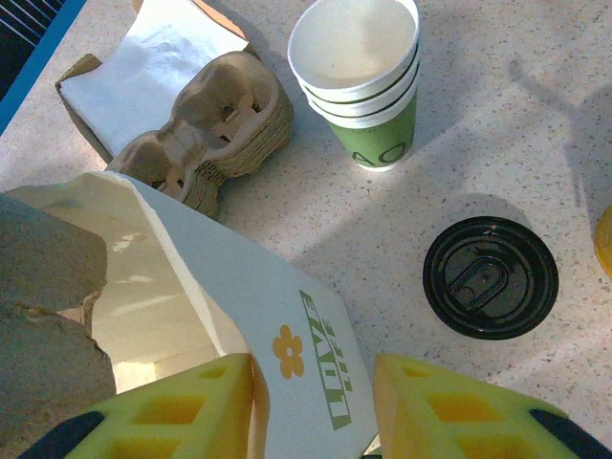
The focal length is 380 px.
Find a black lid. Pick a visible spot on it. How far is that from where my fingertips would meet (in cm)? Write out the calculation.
Where the fingertips would meet: at (312, 372), depth ≈ 9.3 cm
Black lid: at (491, 277), depth ≈ 28.3 cm
Ahead = object depth − fingertip depth = 28.3 − 9.3 = 19.0 cm
Right of the fingertips ≈ 13.8 cm
Down from the fingertips ≈ -0.1 cm
Distance = √(ahead² + right² + down²) = √(19.0² + 13.8² + (-0.1)²) = 23.5 cm
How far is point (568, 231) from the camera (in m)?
0.298
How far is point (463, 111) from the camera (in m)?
0.357
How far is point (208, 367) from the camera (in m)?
0.081
